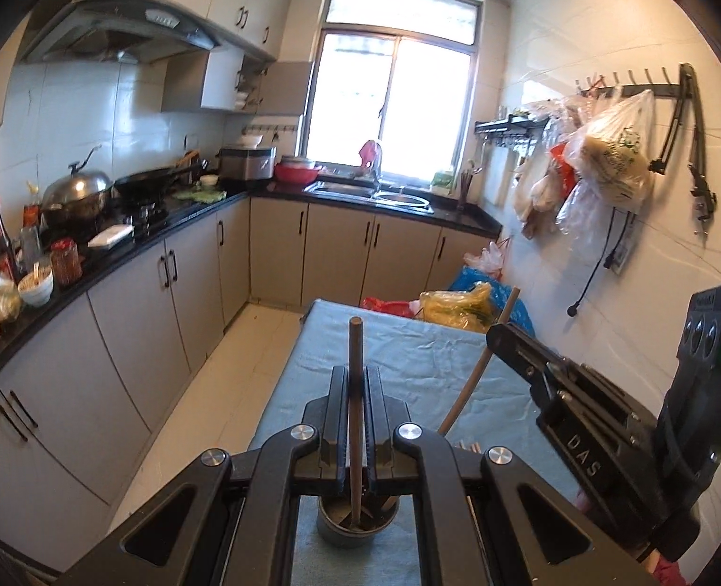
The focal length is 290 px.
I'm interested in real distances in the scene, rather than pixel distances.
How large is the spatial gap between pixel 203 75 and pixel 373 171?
1.21 m

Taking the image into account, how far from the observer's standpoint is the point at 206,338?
133.6 cm

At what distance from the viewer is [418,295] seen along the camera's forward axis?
1.72 m

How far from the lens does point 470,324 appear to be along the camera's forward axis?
38.64 inches

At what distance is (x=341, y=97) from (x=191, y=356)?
1.95 m

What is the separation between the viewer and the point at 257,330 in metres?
1.66

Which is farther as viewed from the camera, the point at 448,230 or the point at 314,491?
the point at 448,230

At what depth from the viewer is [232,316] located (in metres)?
1.64

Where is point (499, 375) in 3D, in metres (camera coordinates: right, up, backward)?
(0.314, -0.185, -0.582)

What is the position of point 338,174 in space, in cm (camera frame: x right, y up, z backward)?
(-15.7, 85.2, -196.0)

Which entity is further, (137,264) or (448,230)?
(448,230)

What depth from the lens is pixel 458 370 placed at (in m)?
0.58

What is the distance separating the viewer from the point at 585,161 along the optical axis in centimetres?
51.6

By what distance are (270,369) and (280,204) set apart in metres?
0.90

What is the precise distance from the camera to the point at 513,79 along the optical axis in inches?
50.73

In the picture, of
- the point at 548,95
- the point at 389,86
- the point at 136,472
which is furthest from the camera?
the point at 389,86

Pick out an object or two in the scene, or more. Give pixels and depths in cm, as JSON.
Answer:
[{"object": "blue-covered table", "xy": [419, 360], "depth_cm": 59.0}, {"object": "dark wooden stick", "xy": [355, 360], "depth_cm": 11.1}, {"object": "cluttered black counter", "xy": [137, 242], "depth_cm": 73.0}, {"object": "round metal utensil holder", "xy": [332, 533], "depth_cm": 22.2}]

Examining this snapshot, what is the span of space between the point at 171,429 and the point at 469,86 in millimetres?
2661
